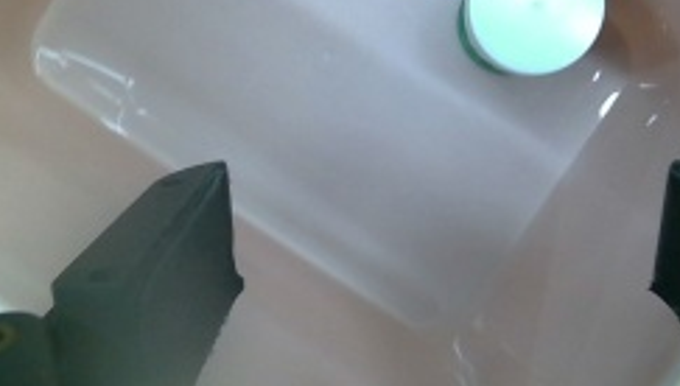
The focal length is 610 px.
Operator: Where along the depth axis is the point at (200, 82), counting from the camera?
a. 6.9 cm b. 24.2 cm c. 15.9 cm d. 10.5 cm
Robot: b. 24.2 cm
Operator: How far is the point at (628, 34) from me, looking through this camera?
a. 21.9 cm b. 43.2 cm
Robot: a. 21.9 cm
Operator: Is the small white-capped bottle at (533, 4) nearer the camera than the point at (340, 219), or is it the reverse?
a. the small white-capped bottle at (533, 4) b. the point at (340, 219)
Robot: a. the small white-capped bottle at (533, 4)
